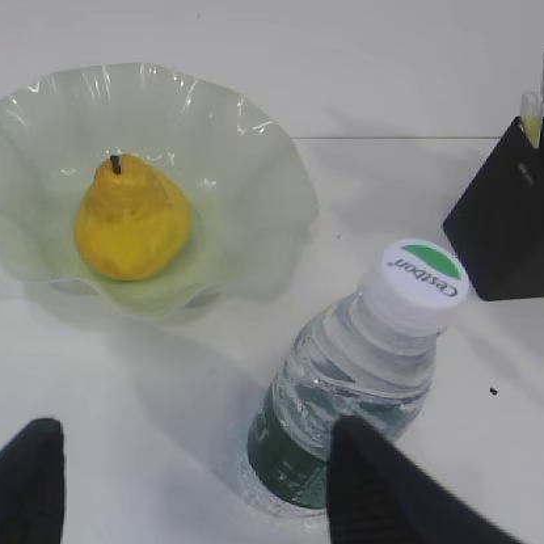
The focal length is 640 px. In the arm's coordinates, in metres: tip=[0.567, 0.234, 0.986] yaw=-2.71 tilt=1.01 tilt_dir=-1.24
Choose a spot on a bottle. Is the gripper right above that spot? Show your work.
Bottle: pixel (361, 361)
Where the gripper would land: below the picture
Offset right in the picture ≈ 0.076 m
Offset up in the picture ≈ 0.081 m
Picture right, in the arm's axes = (cos(yaw), sin(yaw)) = (cos(-2.71), sin(-2.71)) = (-0.908, -0.418)
Picture up, in the arm's axes = (-sin(yaw), cos(yaw)) = (0.418, -0.908)
Move = offset right · picture right + offset up · picture up = 0.076 · (-0.908, -0.418) + 0.081 · (0.418, -0.908) = (-0.035, -0.105) m
New position = tip + move = (0.567, 0.234) + (-0.035, -0.105) = (0.532, 0.129) m
Length of the move = √((-0.035)² + (-0.105)²) = 0.111 m
Lined up (within 0.02 m)? 0.111 ≥ 0.02, so no
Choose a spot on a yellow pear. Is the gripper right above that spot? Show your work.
Yellow pear: pixel (134, 216)
Where the gripper would land: below the picture
Offset right in the picture ≈ -0.009 m
Offset up in the picture ≈ 0.211 m
Picture right, in the arm's axes = (cos(yaw), sin(yaw)) = (cos(-2.71), sin(-2.71)) = (-0.908, -0.418)
Picture up, in the arm's axes = (-sin(yaw), cos(yaw)) = (0.418, -0.908)
Move = offset right · picture right + offset up · picture up = -0.009 · (-0.908, -0.418) + 0.211 · (0.418, -0.908) = (0.096, -0.188) m
New position = tip + move = (0.567, 0.234) + (0.096, -0.188) = (0.663, 0.046) m
Length of the move = √(0.096² + (-0.188)²) = 0.211 m
Lined up (within 0.02 m)? 0.211 ≥ 0.02, so no
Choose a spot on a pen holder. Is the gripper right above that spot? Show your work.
Pen holder: pixel (523, 239)
Where the gripper would land: below the picture
Offset right in the picture ≈ 0.236 m
Offset up in the picture ≈ 0.230 m
Picture right, in the arm's axes = (cos(yaw), sin(yaw)) = (cos(-2.71), sin(-2.71)) = (-0.908, -0.418)
Picture up, in the arm's axes = (-sin(yaw), cos(yaw)) = (0.418, -0.908)
Move = offset right · picture right + offset up · picture up = 0.236 · (-0.908, -0.418) + 0.230 · (0.418, -0.908) = (-0.118, -0.307) m
New position = tip + move = (0.567, 0.234) + (-0.118, -0.307) = (0.449, -0.073) m
Length of the move = √((-0.118)² + (-0.307)²) = 0.329 m
Lined up (within 0.02 m)? 0.329 ≥ 0.02, so no
